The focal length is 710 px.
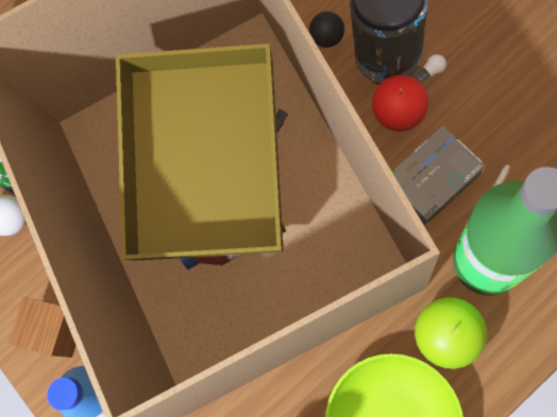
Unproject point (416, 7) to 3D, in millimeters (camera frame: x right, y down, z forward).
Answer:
(136, -198, 696)

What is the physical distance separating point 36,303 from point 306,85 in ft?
1.288

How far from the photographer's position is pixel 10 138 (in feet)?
2.228

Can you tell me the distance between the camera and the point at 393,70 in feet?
2.593

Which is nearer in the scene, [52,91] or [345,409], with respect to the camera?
[345,409]

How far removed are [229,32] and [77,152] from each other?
24.1cm

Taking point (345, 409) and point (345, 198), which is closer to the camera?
point (345, 409)

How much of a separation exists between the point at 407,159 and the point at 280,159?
150mm

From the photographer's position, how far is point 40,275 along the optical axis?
846 mm

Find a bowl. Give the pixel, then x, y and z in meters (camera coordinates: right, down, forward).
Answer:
(393, 411), at (0.121, 0.214, 0.746)

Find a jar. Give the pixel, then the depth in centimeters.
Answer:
[388, 20], 69.7 centimeters

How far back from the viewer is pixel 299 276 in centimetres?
79.6

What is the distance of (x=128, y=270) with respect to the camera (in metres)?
0.828

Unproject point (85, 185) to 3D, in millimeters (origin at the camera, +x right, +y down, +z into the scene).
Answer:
(-233, -28, 854)

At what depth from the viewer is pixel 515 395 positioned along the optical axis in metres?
0.735

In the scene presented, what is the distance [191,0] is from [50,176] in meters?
0.252

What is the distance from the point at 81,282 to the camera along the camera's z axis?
2.177ft

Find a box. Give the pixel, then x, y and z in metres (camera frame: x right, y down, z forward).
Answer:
[437,173], at (0.174, -0.038, 0.773)

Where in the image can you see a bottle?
[512, 232]

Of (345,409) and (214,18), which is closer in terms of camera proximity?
(345,409)

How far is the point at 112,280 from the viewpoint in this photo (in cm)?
75.9
